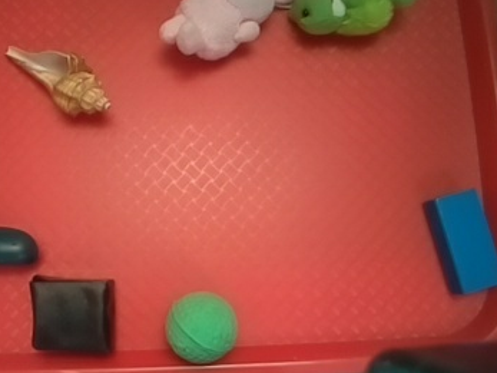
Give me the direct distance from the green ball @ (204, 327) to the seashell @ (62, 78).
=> 6.5 inches
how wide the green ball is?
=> 1.5 inches
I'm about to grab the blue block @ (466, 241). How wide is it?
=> 1.3 inches
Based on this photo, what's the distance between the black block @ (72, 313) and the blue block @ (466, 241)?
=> 9.3 inches
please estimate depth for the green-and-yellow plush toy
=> 10.6 inches
